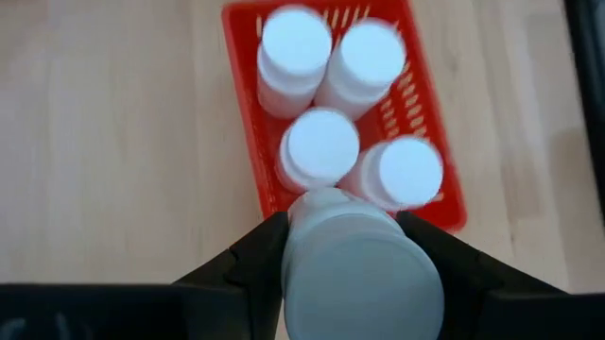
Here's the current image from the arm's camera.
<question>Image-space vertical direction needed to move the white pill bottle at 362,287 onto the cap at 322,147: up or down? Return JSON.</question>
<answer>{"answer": "up"}</answer>
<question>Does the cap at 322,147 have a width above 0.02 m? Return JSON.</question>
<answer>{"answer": true}</answer>
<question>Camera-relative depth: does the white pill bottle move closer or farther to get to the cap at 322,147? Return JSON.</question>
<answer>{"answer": "farther"}</answer>
